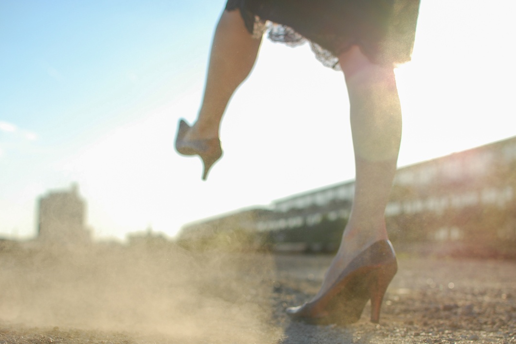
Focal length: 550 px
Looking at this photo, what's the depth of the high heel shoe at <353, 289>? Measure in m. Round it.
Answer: 1.11
